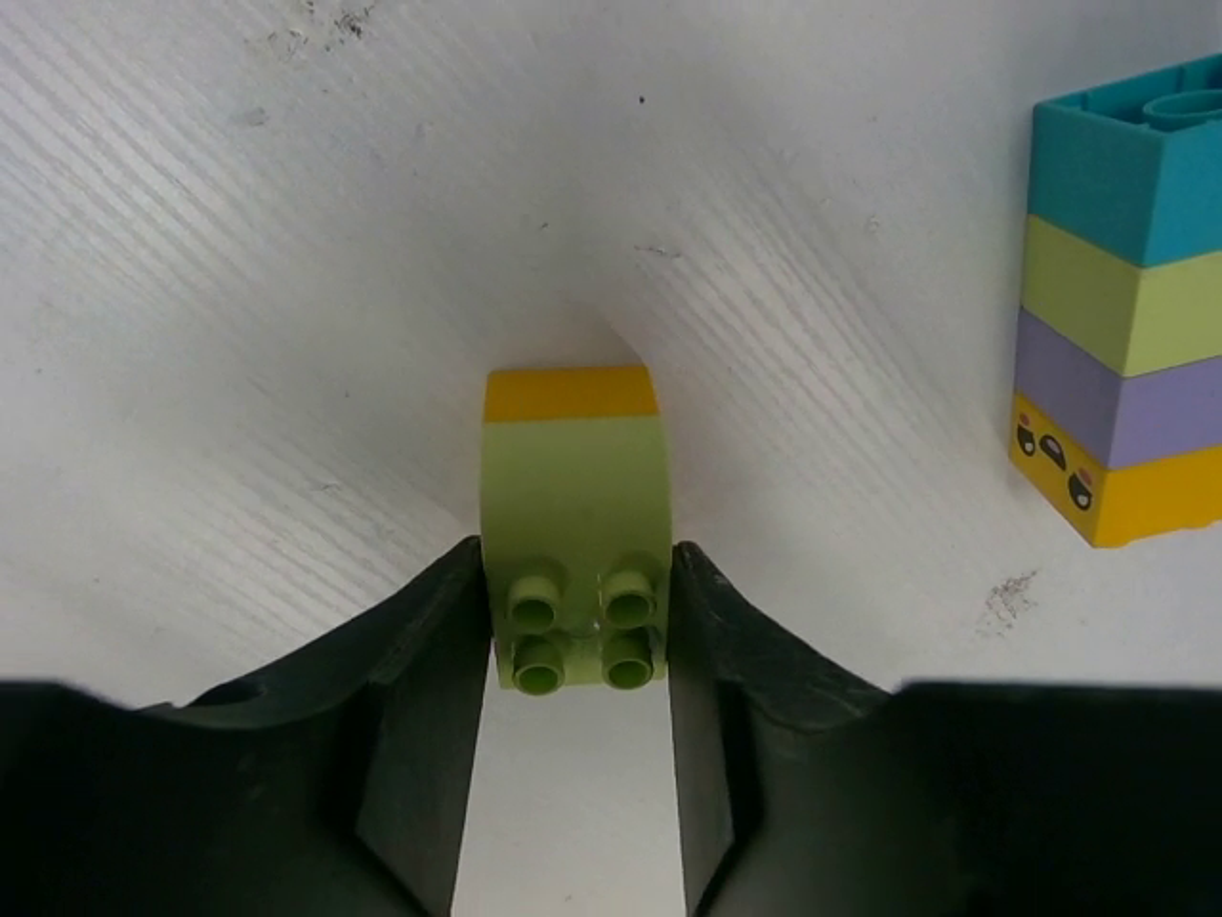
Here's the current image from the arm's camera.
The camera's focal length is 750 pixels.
**Question:** 7 centimeters: is the lime green brick @ <573, 516> wider than that? Yes or no?
**Answer:** No.

**Question:** Distance between the lime green brick @ <573, 516> and the orange brick @ <569, 394> please
[centimeters]
**Answer:** 2.4 centimeters.

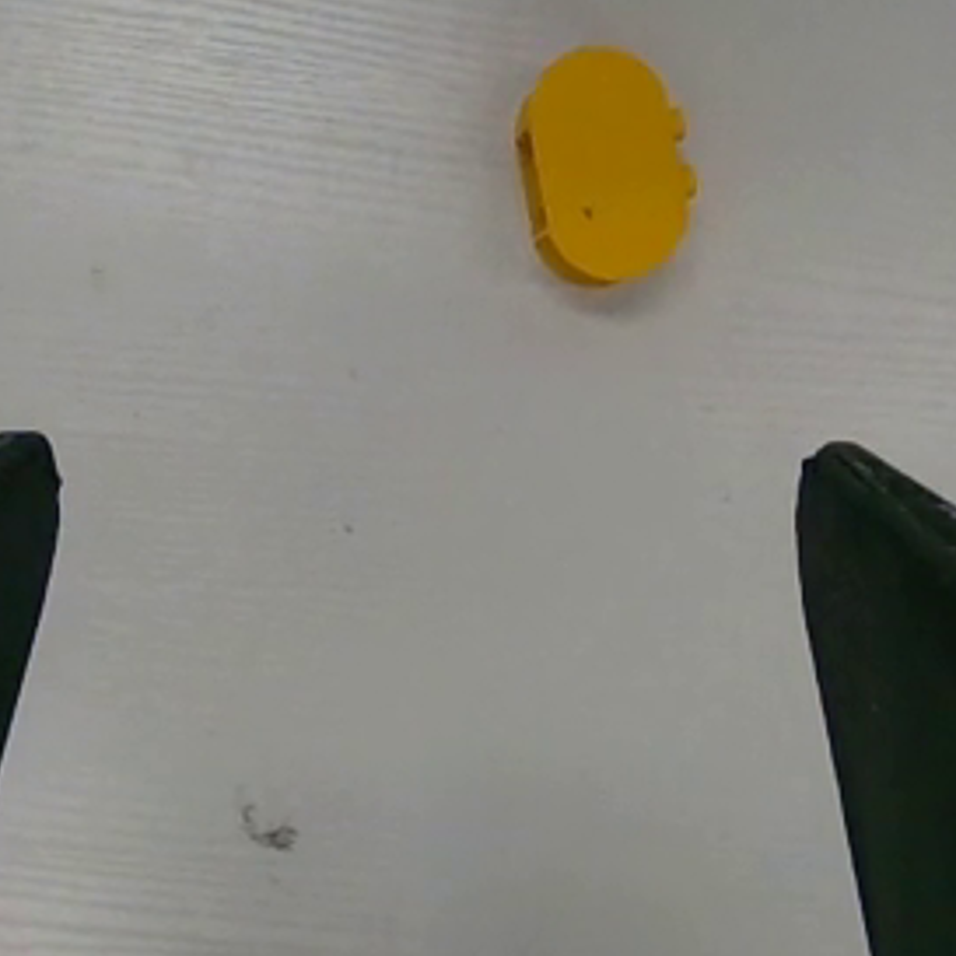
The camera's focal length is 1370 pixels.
**Question:** 9 centimeters: is the single orange lego wider than that? Yes or no?
**Answer:** No.

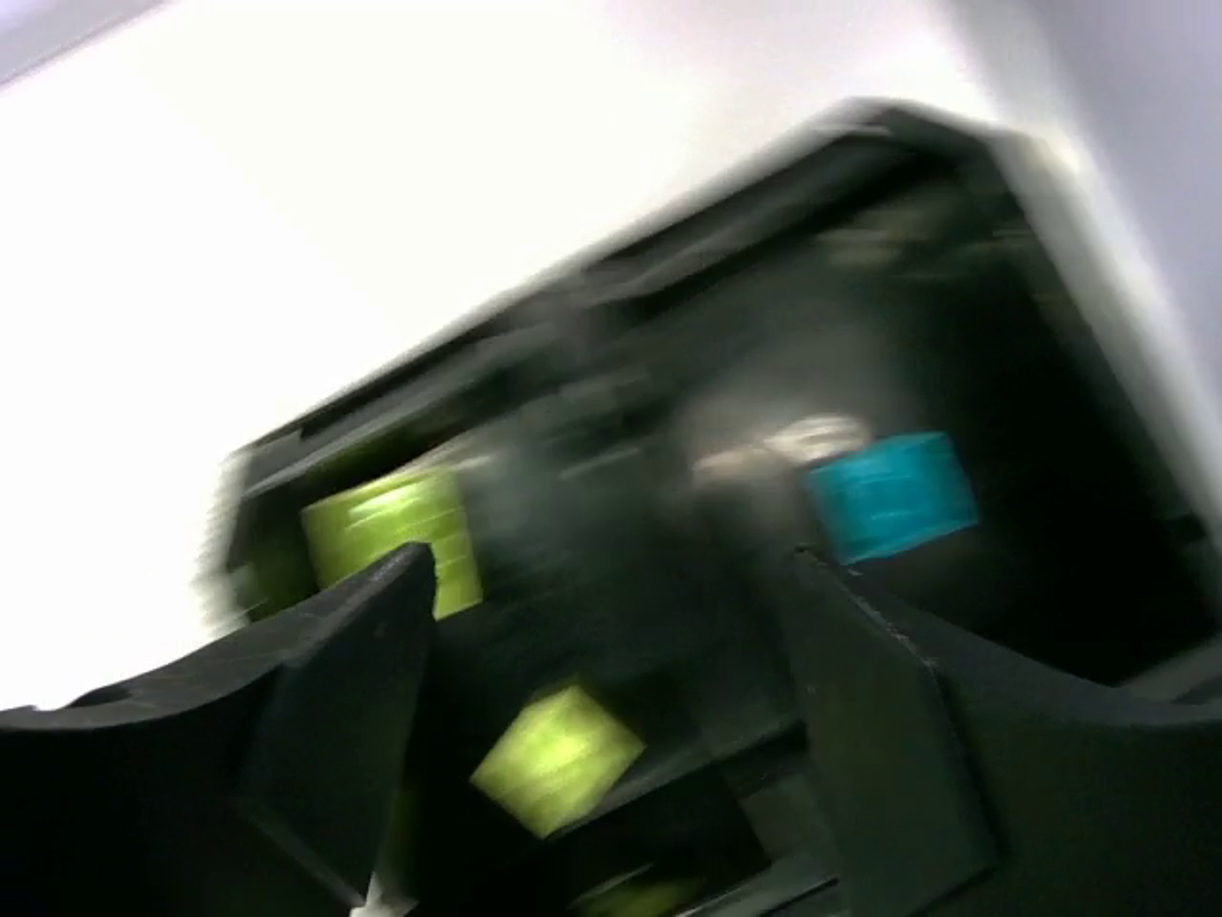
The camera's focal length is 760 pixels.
**Question:** 10 centimeters: is the cyan brick wider than that? Yes or no?
**Answer:** No.

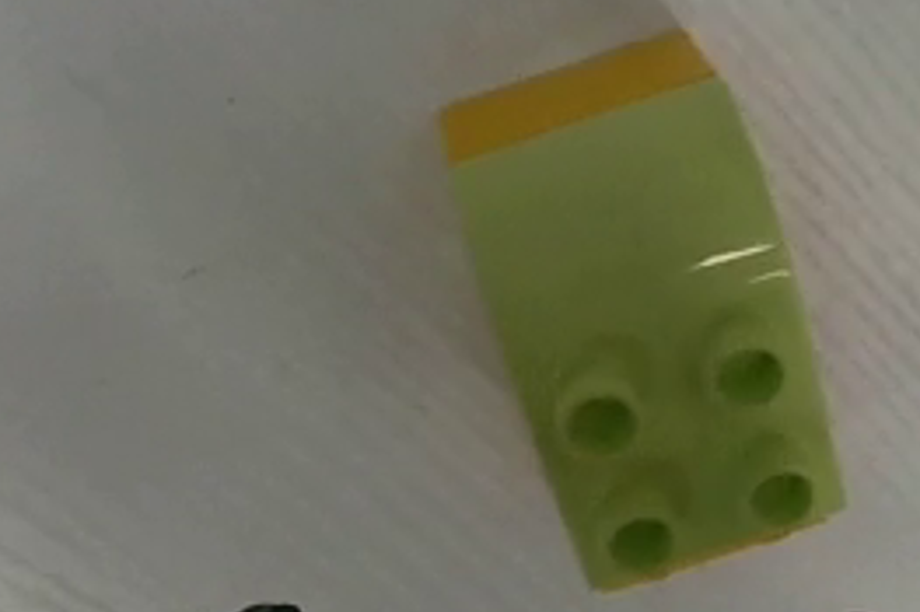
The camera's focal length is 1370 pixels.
**Question:** 1.8 centimeters: is the lime brick wider than that? Yes or no?
**Answer:** Yes.

